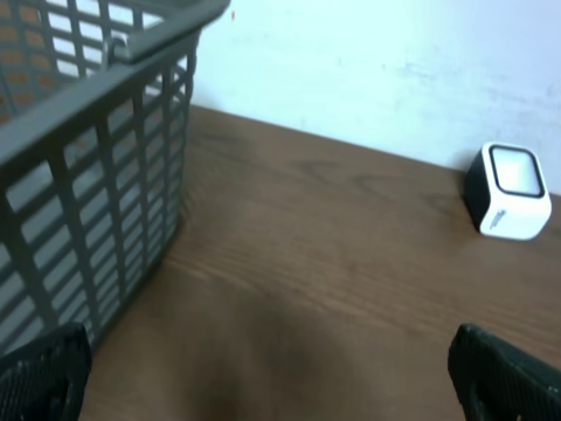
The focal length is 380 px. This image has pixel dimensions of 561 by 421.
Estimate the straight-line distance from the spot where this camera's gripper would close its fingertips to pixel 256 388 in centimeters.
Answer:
29.1

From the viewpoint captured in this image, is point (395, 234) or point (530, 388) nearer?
point (530, 388)

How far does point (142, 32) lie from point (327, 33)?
0.43 meters

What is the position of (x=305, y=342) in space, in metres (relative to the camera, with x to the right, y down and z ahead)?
(0.026, 0.136, 0.395)

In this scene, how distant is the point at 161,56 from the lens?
0.704 feet

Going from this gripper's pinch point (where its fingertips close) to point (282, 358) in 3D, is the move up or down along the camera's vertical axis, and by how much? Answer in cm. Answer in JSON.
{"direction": "down", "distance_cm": 11.3}

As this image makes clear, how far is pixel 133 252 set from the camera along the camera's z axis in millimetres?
321

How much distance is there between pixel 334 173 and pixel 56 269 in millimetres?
454

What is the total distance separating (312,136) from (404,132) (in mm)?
155

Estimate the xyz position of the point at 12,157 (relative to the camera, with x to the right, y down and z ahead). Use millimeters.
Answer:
(-100, -20, 136)

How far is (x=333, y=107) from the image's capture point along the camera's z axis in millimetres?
642

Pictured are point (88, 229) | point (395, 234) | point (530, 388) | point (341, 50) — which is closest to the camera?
point (530, 388)

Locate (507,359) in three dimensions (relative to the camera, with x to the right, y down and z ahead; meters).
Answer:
(0.045, 0.030, 0.077)

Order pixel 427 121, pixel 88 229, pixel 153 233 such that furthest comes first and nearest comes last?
pixel 427 121
pixel 153 233
pixel 88 229

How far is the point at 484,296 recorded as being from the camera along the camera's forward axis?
0.47 metres

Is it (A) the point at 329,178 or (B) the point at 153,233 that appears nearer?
(B) the point at 153,233

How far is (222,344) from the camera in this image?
0.38 metres

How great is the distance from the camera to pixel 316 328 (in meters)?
0.41

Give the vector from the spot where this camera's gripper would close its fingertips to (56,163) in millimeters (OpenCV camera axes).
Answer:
(-99, -56, 75)

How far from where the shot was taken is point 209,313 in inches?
15.70

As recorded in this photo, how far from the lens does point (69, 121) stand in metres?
0.16

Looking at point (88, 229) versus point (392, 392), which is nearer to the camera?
point (88, 229)

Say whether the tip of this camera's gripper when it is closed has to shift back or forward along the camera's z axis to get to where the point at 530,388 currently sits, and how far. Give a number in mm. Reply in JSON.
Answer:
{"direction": "back", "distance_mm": 25}

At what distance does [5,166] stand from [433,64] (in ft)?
1.89

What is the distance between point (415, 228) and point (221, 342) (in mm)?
316

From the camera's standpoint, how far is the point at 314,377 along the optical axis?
369 mm

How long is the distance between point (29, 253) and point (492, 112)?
63.4cm
